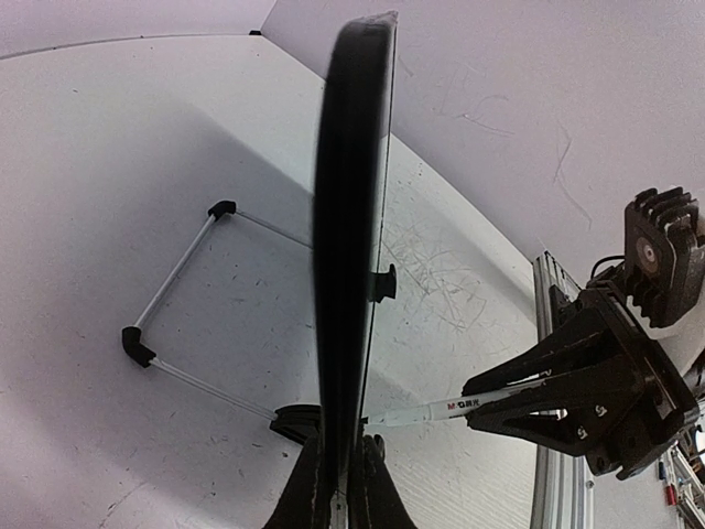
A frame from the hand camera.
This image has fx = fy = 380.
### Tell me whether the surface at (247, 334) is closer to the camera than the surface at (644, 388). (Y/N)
N

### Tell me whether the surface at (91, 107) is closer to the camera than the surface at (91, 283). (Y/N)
N

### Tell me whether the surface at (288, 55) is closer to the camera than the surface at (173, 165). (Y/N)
N

